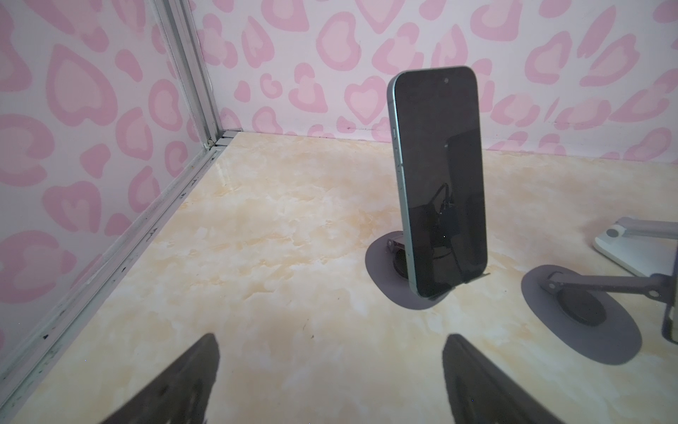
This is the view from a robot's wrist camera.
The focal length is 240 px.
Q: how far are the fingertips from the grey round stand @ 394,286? Straight-line range from the fingertips to the grey round stand @ 394,286: 14.5 cm.
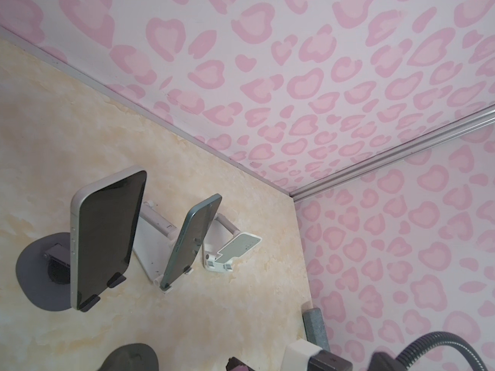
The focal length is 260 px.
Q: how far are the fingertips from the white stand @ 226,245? Straight-line range from the fingertips to the white stand @ 226,245: 36.4 cm.
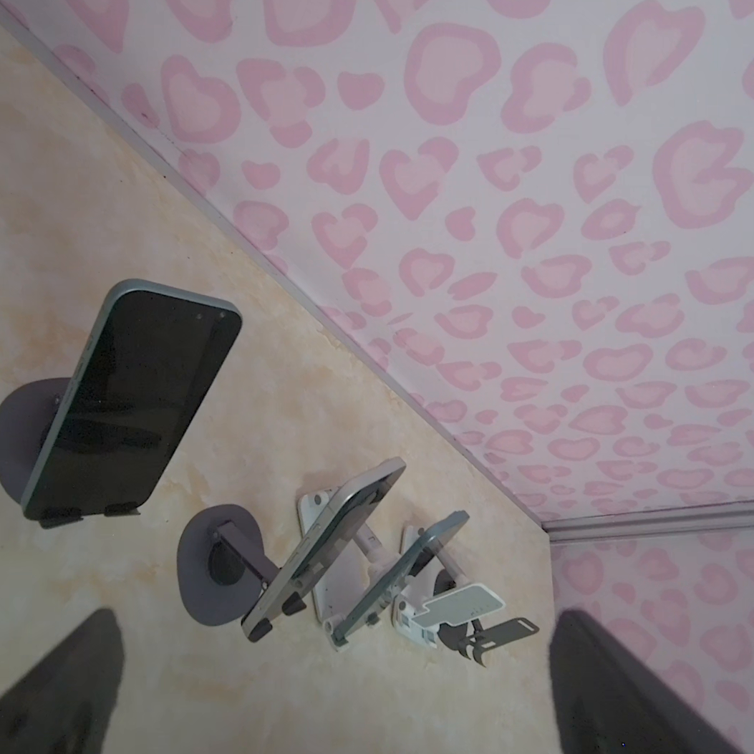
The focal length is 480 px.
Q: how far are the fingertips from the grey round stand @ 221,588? Straight-line range from the fingertips to the grey round stand @ 221,588: 31.9 cm.
